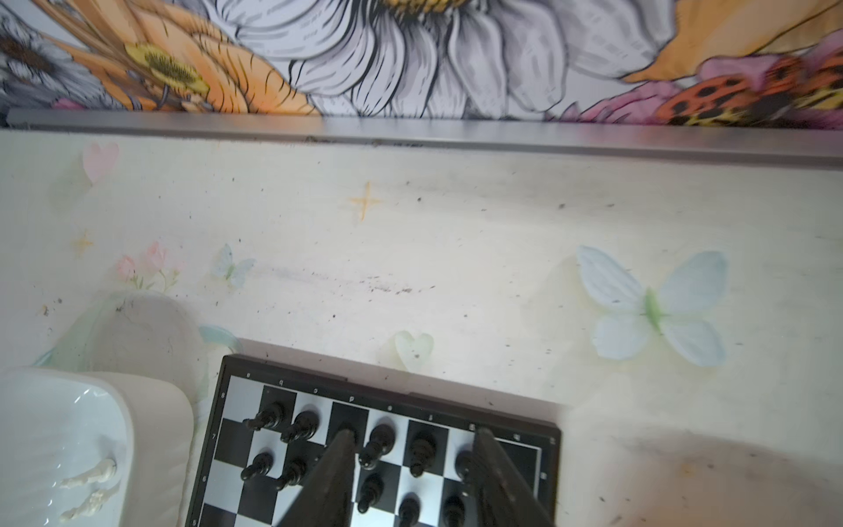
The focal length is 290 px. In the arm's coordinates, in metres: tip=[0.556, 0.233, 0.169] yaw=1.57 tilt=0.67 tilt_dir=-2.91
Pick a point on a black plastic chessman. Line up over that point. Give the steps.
Black plastic chessman: pixel (382, 438)
Going straight down, the gripper lands at: (443, 378)
Offset right in the image: about -0.044 m
Offset up in the image: about -0.037 m
Image right, in the arm's axes = (cos(yaw), sin(yaw)) = (cos(1.57), sin(1.57)) = (0.001, 1.000)
Image up, in the arm's axes = (-sin(yaw), cos(yaw)) = (-1.000, 0.001)
Move = offset right * image right + offset up * image up = -0.044 * (0.001, 1.000) + (-0.037) * (-1.000, 0.001) = (0.037, -0.044) m
New position = tip + move = (0.556, 0.233) + (0.037, -0.044) = (0.593, 0.189) m
Length of the move = sqrt(0.037^2 + (-0.044)^2) = 0.057 m
Lined up before moving (within 0.02 m)? 0.057 >= 0.02, so no
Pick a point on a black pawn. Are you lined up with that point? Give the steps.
Black pawn: pixel (261, 463)
Going straight down, the gripper lands at: (443, 378)
Offset right in the image: about -0.143 m
Offset up in the image: about -0.059 m
Image right, in the arm's axes = (cos(yaw), sin(yaw)) = (cos(1.57), sin(1.57)) = (0.001, 1.000)
Image up, in the arm's axes = (-sin(yaw), cos(yaw)) = (-1.000, 0.001)
Move = offset right * image right + offset up * image up = -0.143 * (0.001, 1.000) + (-0.059) * (-1.000, 0.001) = (0.059, -0.143) m
New position = tip + move = (0.556, 0.233) + (0.059, -0.143) = (0.615, 0.090) m
Length of the move = sqrt(0.059^2 + (-0.143)^2) = 0.155 m
Lined up (within 0.02 m)? 0.155 >= 0.02, so no
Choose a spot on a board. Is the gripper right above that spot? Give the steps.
Board: pixel (229, 502)
Going straight down, the gripper lands at: (443, 378)
Offset right in the image: about -0.175 m
Offset up in the image: about -0.091 m
Image right, in the arm's axes = (cos(yaw), sin(yaw)) = (cos(1.57), sin(1.57)) = (0.001, 1.000)
Image up, in the arm's axes = (-sin(yaw), cos(yaw)) = (-1.000, 0.001)
Move = offset right * image right + offset up * image up = -0.175 * (0.001, 1.000) + (-0.091) * (-1.000, 0.001) = (0.091, -0.175) m
New position = tip + move = (0.556, 0.233) + (0.091, -0.175) = (0.647, 0.058) m
Length of the move = sqrt(0.091^2 + (-0.175)^2) = 0.197 m
Lined up (within 0.02 m)? 0.197 >= 0.02, so no
